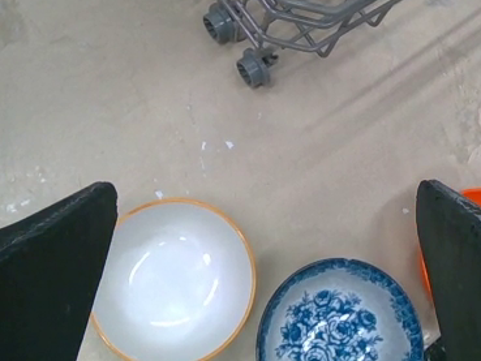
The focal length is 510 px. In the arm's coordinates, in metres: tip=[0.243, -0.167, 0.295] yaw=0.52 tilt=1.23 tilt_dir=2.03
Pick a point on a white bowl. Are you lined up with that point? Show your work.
White bowl: pixel (175, 295)
Spot straight below the gripper: (222, 269)
Offset right in the image ≈ -0.034 m
Offset up in the image ≈ -0.019 m
Image right, in the arm's axes = (cos(yaw), sin(yaw)) = (cos(0.52), sin(0.52)) = (0.868, 0.497)
Image up, in the arm's axes = (-sin(yaw), cos(yaw)) = (-0.497, 0.868)
Move = offset right × image right + offset up × image up = -0.034 × (0.868, 0.497) + (-0.019) × (-0.497, 0.868) = (-0.020, -0.033) m
Goal = tip + move = (0.243, -0.167) + (-0.020, -0.033) = (0.223, -0.200) m
Length of the move = √((-0.020)² + (-0.033)²) = 0.039 m
Lined up (within 0.02 m)? 0.039 ≥ 0.02, so no
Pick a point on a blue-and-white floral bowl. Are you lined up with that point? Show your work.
Blue-and-white floral bowl: pixel (340, 336)
Spot straight below the gripper: (222, 269)
Offset right in the image ≈ 0.094 m
Offset up in the image ≈ -0.048 m
Image right, in the arm's axes = (cos(yaw), sin(yaw)) = (cos(0.52), sin(0.52)) = (0.868, 0.497)
Image up, in the arm's axes = (-sin(yaw), cos(yaw)) = (-0.497, 0.868)
Move = offset right × image right + offset up × image up = 0.094 × (0.868, 0.497) + (-0.048) × (-0.497, 0.868) = (0.105, 0.005) m
Goal = tip + move = (0.243, -0.167) + (0.105, 0.005) = (0.348, -0.162) m
Length of the move = √(0.105² + 0.005²) = 0.105 m
Lined up (within 0.02 m)? 0.105 ≥ 0.02, so no
